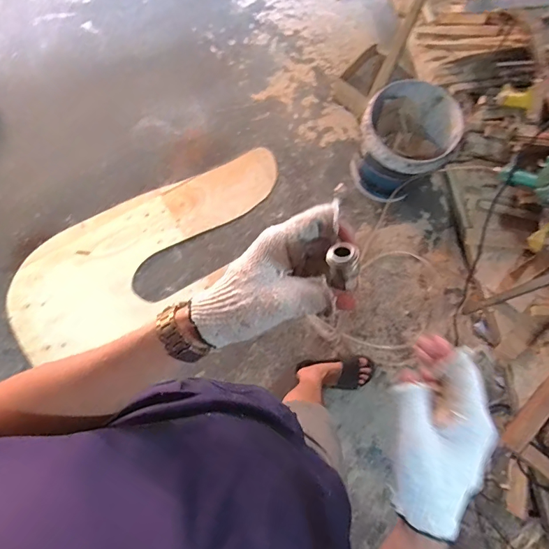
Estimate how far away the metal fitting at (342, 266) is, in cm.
32.1
